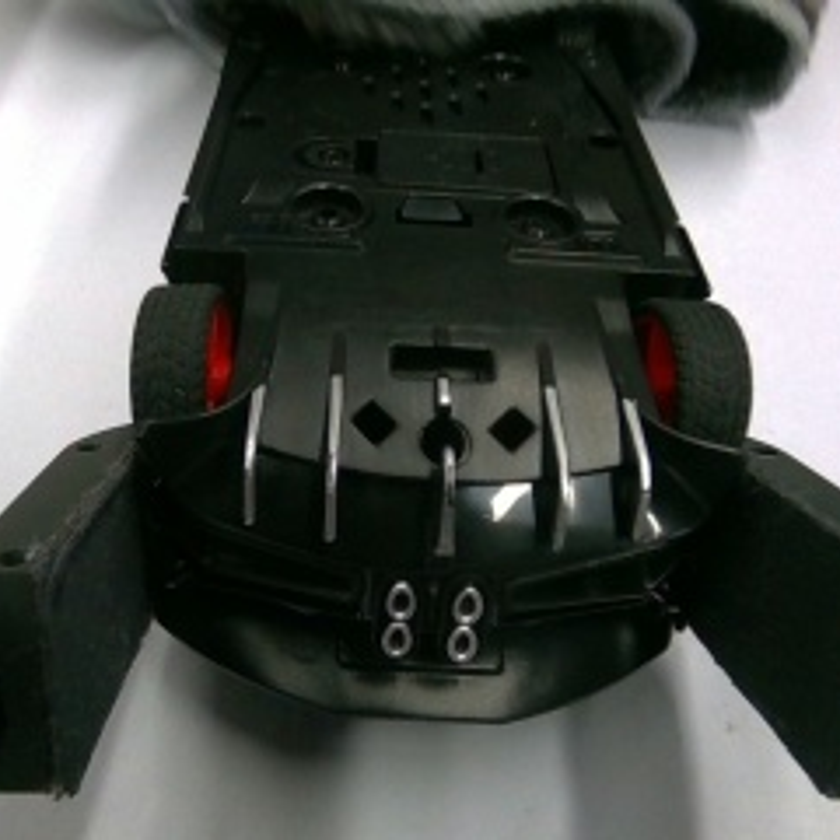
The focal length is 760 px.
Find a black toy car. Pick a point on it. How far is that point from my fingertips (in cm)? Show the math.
Where the fingertips would meet: at (411, 470), depth ~ 11.4 cm
Black toy car: at (442, 358), depth ~ 7.8 cm
Forward = object depth - fingertip depth = 7.8 - 11.4 = -3.6 cm
Right of the fingertips ~ 0.0 cm
Down from the fingertips ~ -1.4 cm
Straight-line distance = sqrt(forward**2 + right**2 + down**2) = sqrt((-3.6)**2 + 0.0**2 + (-1.4)**2) = 3.9 cm
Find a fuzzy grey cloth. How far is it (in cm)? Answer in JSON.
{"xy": [708, 54], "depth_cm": 15.6}
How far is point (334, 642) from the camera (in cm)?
7.8
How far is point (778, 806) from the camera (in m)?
0.099
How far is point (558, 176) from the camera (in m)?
0.094
